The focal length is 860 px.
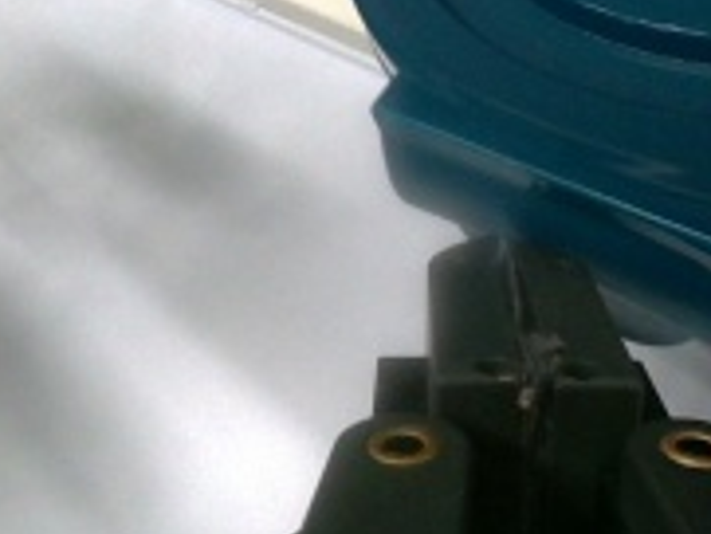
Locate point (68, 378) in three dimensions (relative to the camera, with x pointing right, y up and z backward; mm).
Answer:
(-71, -28, -218)

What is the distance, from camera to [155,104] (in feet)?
0.873

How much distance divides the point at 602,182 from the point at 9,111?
257mm

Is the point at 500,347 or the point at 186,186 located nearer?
the point at 500,347

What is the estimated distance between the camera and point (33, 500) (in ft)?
0.661

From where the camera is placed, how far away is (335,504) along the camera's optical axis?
6.4 centimetres

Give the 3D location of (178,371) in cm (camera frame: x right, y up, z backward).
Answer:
(-4.1, -2.5, -20.6)

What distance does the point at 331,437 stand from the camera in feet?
0.591

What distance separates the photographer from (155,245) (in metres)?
0.233

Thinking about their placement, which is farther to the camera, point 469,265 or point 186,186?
point 186,186

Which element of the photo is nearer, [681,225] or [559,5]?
[681,225]

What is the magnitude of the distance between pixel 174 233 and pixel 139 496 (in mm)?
73

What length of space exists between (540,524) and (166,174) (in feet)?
0.626

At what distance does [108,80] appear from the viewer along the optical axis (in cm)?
28.2

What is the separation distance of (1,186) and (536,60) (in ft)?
0.720

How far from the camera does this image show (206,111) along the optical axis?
25.5cm

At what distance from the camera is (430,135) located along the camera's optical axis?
0.094m

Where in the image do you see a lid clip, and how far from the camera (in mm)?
[587, 225], 86 mm
